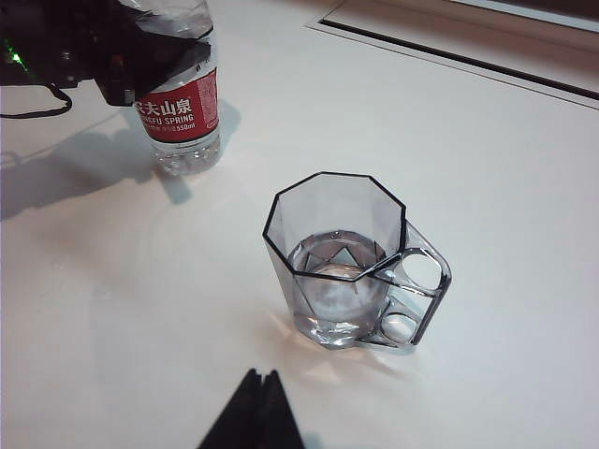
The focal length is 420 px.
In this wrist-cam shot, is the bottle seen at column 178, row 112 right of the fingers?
Nope
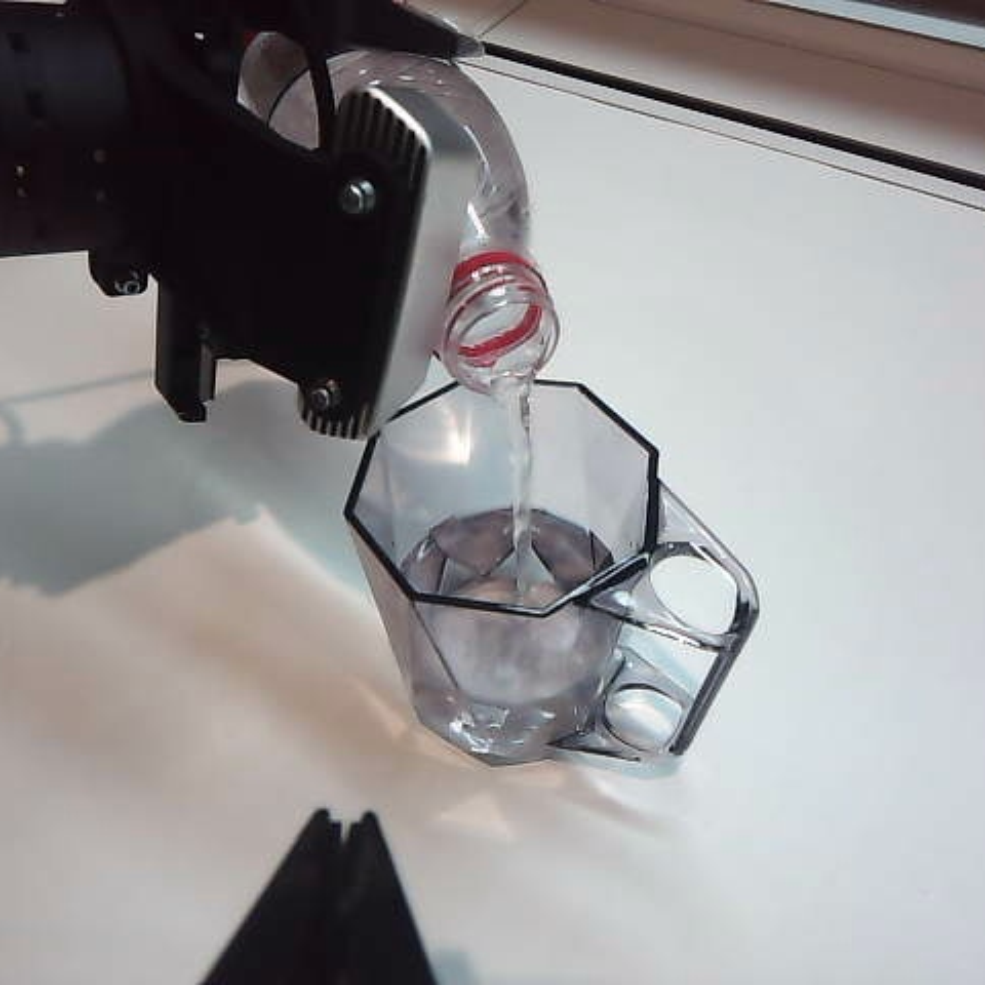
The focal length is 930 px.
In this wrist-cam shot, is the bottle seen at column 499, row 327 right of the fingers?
Yep
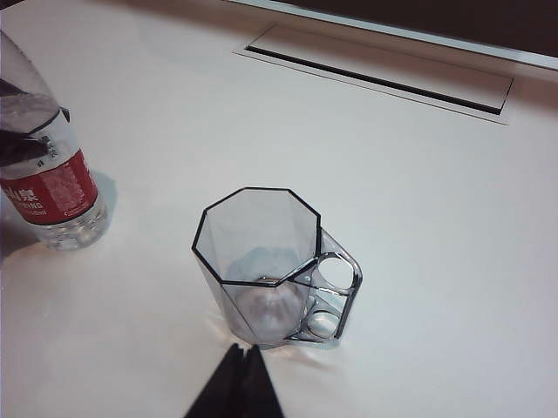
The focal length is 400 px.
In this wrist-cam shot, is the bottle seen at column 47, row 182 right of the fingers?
Nope
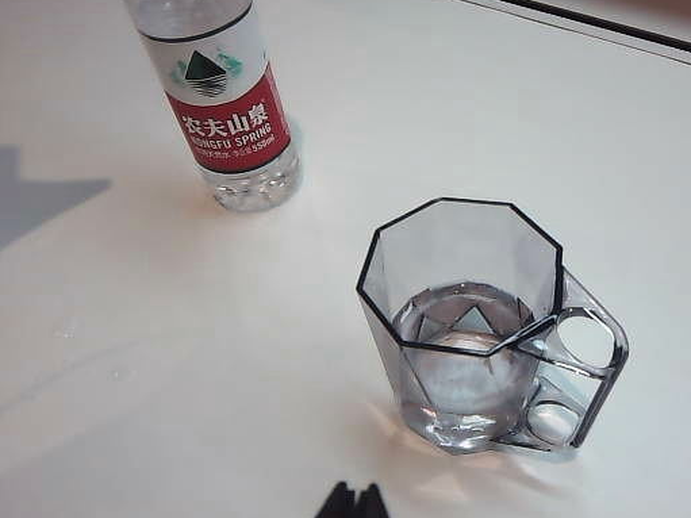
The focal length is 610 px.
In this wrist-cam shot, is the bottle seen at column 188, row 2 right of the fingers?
Nope
